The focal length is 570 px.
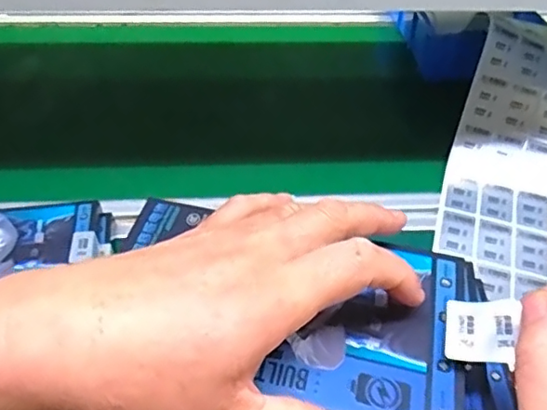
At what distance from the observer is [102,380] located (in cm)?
19.3

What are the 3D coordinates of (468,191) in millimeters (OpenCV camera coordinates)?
(172, -12, 499)

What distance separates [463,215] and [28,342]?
38.1 cm

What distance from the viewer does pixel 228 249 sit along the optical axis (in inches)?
8.89

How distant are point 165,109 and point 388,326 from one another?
0.42 m

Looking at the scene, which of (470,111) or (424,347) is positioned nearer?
(424,347)

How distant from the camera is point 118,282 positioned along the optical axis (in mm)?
210

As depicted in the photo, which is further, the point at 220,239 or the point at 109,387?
the point at 220,239

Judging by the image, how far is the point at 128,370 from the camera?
0.637ft

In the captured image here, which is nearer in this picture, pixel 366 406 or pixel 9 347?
pixel 9 347

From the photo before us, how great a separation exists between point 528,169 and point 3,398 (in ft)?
1.49

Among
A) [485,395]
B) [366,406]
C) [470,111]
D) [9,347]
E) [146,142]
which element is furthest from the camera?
[146,142]

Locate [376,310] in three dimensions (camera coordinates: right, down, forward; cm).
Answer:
(4.6, 4.7, 25.9)

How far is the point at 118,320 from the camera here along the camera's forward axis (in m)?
0.20

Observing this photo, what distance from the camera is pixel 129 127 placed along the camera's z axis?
0.60 meters

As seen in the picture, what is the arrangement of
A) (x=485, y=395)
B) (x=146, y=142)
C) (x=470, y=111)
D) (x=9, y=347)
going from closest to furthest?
(x=9, y=347), (x=485, y=395), (x=470, y=111), (x=146, y=142)

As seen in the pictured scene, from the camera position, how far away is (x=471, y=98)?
0.51m

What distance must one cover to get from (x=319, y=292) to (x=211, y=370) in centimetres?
4.8

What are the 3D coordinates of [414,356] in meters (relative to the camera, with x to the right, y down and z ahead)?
(0.060, 0.064, 0.245)

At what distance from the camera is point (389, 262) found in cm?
22.9

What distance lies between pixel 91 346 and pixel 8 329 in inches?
1.12

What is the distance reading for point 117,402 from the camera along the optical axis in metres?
0.20

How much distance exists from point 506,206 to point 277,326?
34.8 centimetres
